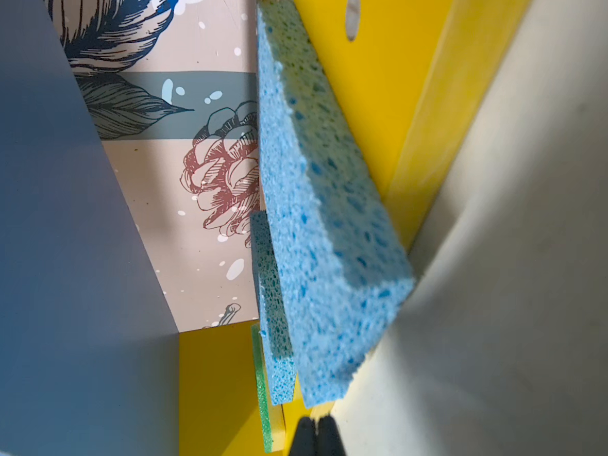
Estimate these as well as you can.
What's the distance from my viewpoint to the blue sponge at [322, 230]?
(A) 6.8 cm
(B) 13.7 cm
(A)
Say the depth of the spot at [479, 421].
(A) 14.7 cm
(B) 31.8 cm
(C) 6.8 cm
(C)
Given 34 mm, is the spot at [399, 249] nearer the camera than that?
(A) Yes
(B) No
(B)
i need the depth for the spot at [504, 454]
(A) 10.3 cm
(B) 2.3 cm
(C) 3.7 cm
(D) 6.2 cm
(D)
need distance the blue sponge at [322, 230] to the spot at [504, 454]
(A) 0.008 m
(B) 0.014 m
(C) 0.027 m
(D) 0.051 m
(D)
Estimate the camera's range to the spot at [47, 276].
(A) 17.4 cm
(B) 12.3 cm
(A)
